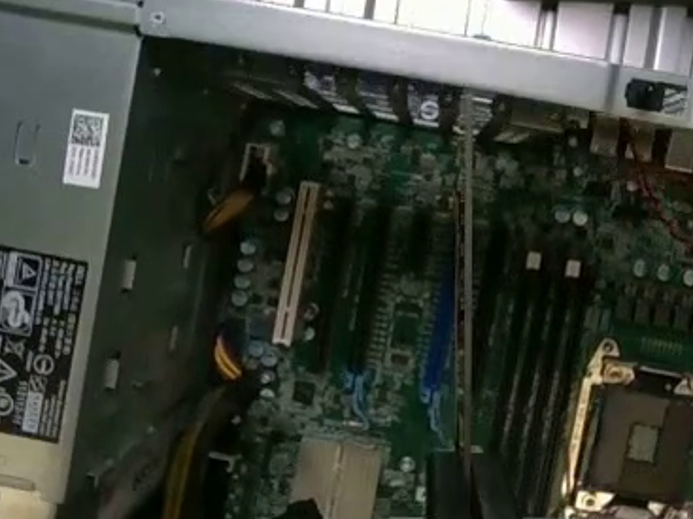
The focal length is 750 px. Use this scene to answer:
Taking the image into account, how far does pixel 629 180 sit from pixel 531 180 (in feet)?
0.166

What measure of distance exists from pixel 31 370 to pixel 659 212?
0.989 ft

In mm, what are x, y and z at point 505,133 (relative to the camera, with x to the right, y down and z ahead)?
(71, -57, 327)

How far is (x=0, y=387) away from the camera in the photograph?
0.885ft

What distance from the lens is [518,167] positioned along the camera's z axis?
0.387 m

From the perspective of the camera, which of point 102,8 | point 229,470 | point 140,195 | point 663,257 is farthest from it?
point 229,470

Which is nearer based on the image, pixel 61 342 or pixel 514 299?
pixel 61 342

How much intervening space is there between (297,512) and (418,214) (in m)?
0.159

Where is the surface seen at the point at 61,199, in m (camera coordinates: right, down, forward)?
(-0.097, -0.021, 0.261)

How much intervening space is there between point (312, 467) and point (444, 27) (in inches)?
9.74

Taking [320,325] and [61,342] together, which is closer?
[61,342]

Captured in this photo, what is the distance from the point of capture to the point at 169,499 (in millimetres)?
340

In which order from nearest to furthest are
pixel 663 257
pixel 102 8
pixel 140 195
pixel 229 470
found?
1. pixel 102 8
2. pixel 140 195
3. pixel 663 257
4. pixel 229 470

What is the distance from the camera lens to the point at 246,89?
334 mm

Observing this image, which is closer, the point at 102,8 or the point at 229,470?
the point at 102,8

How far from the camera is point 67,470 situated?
10.69 inches

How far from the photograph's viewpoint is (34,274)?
0.868ft

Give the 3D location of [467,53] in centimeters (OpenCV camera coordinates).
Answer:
(4.0, -6.7, 23.6)

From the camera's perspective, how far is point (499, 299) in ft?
1.289

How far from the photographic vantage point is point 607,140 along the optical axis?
36.4 centimetres

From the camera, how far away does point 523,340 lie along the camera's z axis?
1.290 ft

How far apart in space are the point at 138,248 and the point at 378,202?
144mm

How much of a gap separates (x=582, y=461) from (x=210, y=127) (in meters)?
0.258
